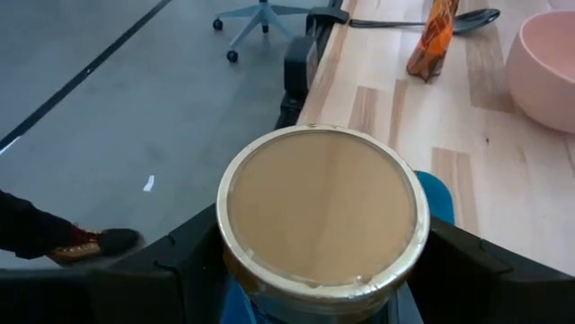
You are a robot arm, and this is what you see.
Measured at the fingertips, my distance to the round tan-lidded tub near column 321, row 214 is 3 centimetres.
